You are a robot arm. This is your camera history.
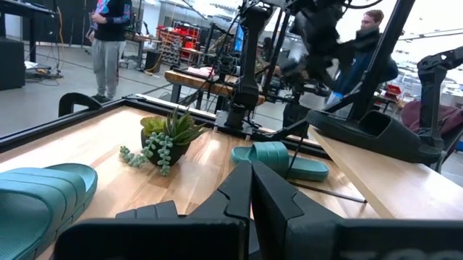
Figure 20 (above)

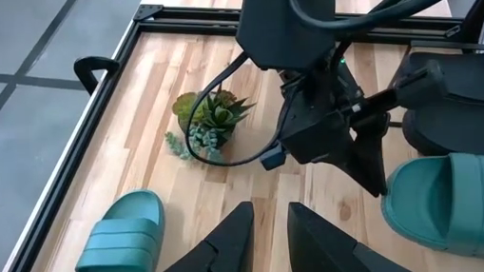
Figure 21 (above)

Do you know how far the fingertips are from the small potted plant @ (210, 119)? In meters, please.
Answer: 0.409
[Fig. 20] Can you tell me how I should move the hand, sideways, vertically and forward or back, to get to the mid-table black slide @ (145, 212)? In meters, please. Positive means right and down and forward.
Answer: -0.115, +0.130, +0.131
